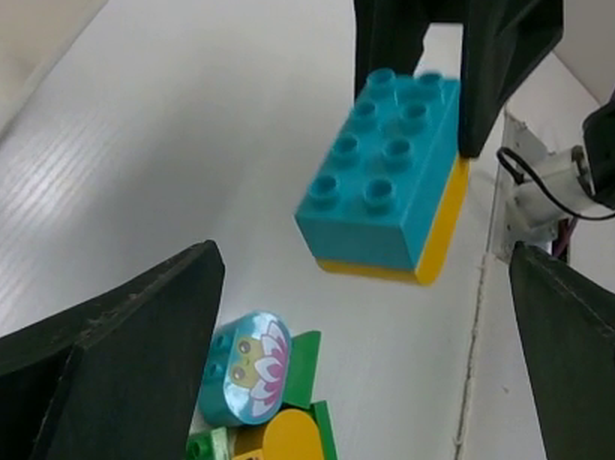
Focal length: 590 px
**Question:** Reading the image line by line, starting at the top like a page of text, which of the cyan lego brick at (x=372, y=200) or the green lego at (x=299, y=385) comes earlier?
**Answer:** the cyan lego brick

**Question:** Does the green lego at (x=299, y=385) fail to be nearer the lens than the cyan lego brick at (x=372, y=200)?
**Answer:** yes

